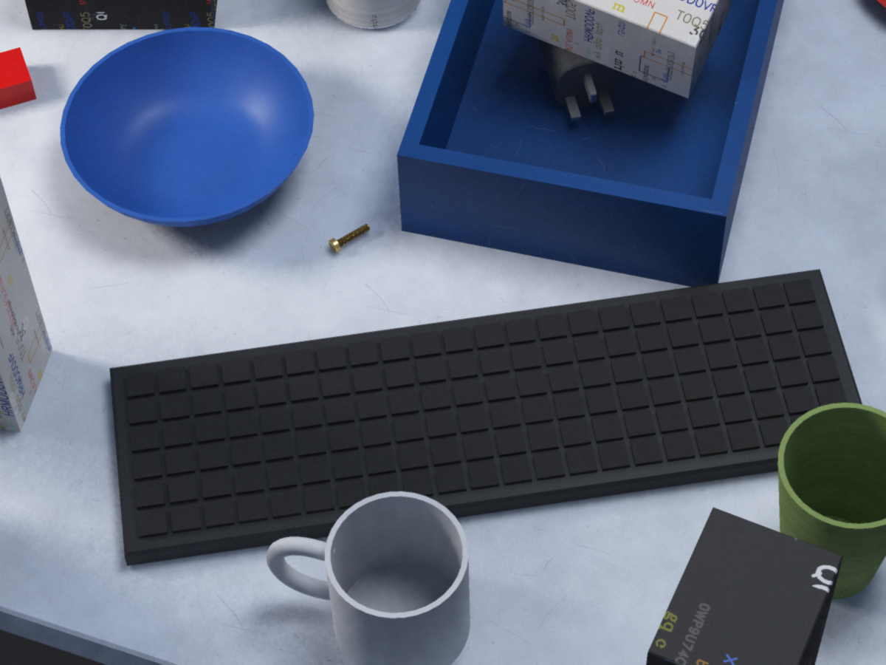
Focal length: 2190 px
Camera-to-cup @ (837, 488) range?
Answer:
Approx. 122 centimeters
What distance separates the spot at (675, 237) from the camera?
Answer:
Approx. 131 centimeters
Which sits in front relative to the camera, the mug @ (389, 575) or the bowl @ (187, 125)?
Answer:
The mug
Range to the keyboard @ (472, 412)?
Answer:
Approx. 127 centimeters
